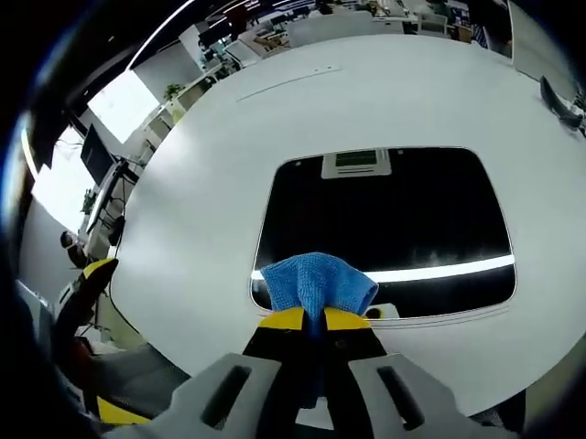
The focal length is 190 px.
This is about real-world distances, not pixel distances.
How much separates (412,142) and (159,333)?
1.308 ft

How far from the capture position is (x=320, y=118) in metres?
0.256

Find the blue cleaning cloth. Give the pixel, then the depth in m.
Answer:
(315, 284), 0.110 m

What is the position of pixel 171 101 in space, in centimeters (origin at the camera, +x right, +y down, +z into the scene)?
(-280.3, -257.4, 272.3)

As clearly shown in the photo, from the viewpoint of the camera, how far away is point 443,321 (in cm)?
10.3

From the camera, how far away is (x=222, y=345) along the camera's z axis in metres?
0.145

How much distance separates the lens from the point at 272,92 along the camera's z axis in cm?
37.7

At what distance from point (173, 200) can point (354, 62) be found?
20.95 inches

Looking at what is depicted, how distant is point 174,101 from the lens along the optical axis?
2729 mm

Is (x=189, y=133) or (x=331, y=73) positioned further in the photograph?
(x=189, y=133)

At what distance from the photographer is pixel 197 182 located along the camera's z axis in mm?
285

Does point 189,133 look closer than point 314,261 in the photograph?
No

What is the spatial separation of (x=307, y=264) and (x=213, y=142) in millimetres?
348

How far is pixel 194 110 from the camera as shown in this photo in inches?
25.44

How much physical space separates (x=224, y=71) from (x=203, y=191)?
4.567 m

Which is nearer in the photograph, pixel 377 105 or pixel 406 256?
pixel 406 256

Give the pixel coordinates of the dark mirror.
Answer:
(394,216)

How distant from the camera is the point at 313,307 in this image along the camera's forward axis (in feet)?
0.339

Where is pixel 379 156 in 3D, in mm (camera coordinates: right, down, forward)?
(79, -69, 184)
